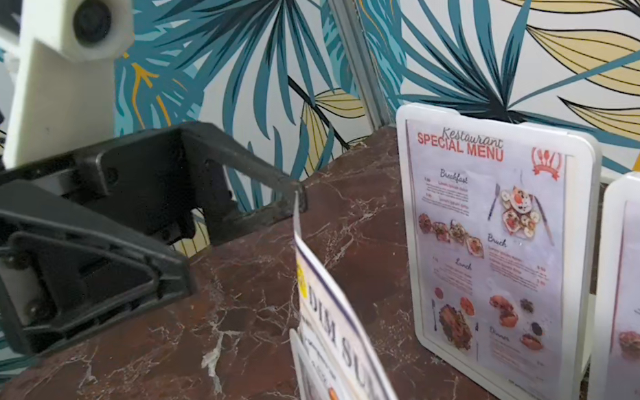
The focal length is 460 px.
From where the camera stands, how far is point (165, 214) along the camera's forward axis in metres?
0.28

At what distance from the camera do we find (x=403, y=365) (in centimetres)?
43.4

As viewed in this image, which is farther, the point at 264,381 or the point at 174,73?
the point at 174,73

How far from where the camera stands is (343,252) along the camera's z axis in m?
0.62

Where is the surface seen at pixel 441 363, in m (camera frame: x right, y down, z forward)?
(0.116, 0.144, 0.418)

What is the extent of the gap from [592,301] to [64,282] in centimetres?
32.2

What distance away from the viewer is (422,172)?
36.4cm

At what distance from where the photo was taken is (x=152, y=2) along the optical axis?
0.72 metres

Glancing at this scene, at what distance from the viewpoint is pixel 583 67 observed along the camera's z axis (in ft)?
1.67

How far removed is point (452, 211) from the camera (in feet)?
1.14

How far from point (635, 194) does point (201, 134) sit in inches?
8.93

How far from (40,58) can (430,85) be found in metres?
0.63

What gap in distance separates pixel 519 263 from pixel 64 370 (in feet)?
1.93

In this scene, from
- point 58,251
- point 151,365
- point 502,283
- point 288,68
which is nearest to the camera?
point 58,251

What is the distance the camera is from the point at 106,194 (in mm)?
248

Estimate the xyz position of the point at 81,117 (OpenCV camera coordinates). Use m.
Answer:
(-0.108, -0.035, 0.251)

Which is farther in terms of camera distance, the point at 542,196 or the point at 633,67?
the point at 633,67
